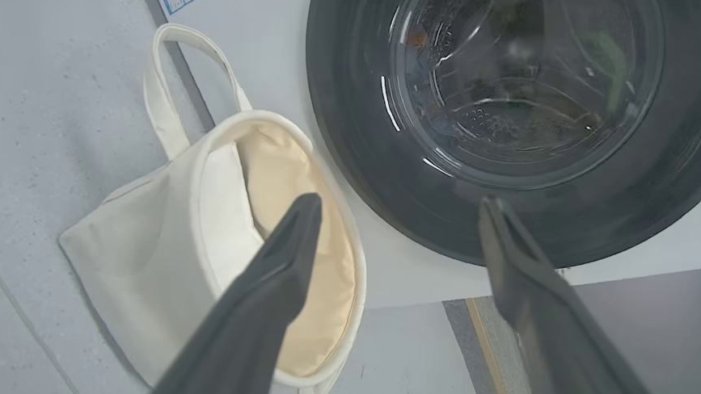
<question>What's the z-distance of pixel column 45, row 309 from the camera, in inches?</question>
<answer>18.4in</answer>
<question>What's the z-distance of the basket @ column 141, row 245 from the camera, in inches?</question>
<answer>14.5in</answer>
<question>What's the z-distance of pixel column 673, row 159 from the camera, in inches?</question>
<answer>13.6in</answer>
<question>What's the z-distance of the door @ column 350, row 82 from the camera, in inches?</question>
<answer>18.4in</answer>
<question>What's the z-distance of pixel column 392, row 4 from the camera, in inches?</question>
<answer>16.9in</answer>
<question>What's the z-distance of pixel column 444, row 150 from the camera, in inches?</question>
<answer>19.6in</answer>
